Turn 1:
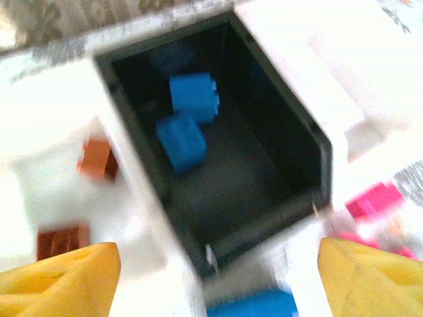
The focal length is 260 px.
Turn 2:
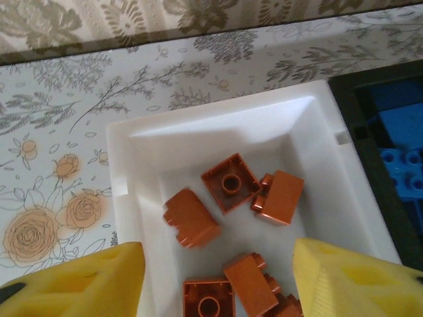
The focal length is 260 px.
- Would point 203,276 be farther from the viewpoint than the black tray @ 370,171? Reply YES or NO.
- YES
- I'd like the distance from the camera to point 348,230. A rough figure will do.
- 13 centimetres
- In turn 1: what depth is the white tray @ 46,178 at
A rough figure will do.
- 23 centimetres
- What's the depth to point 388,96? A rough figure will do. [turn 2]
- 16 centimetres
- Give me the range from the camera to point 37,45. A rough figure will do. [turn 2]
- 24 centimetres
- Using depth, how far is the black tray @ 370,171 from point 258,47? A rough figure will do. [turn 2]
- 16 centimetres
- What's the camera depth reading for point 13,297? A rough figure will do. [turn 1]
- 6 centimetres
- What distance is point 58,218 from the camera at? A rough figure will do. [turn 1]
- 22 centimetres
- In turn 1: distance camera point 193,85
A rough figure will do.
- 24 centimetres
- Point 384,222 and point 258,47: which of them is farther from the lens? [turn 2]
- point 258,47
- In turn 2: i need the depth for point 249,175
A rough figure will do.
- 18 centimetres
